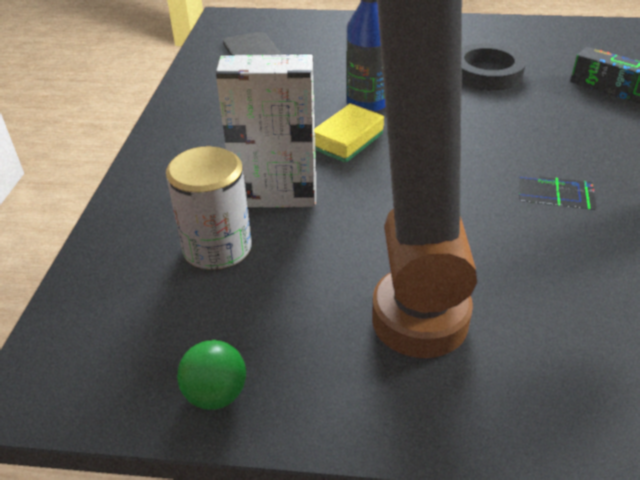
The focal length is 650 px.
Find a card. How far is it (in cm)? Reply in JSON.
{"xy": [557, 191], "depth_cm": 76.9}
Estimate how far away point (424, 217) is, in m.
0.500
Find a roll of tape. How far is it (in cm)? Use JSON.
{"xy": [495, 57], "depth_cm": 101.4}
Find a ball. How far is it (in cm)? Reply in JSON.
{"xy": [211, 375], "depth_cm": 51.6}
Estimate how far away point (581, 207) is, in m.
0.746
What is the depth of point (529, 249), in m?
0.695
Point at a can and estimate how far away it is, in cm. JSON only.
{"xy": [210, 207], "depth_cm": 62.1}
